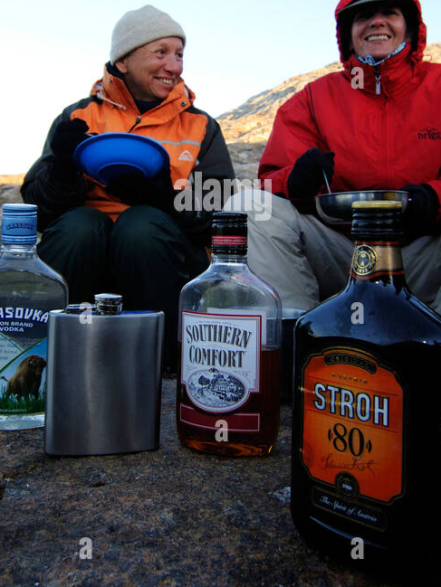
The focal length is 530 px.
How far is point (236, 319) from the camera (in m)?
0.441
